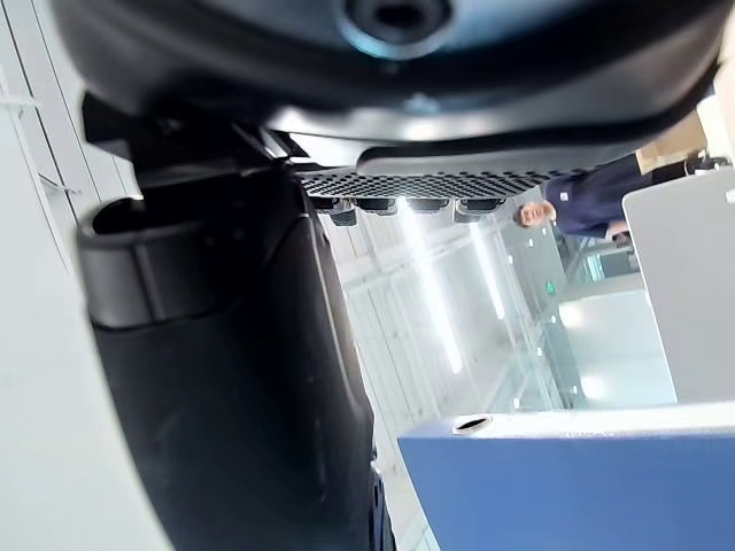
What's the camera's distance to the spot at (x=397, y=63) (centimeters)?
4.3cm
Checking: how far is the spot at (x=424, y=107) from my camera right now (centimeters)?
4.7cm
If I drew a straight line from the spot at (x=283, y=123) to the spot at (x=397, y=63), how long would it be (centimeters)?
1.7cm
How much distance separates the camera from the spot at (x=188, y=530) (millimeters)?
63mm
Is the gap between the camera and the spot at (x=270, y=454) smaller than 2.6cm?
no
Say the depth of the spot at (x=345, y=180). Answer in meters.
0.077m
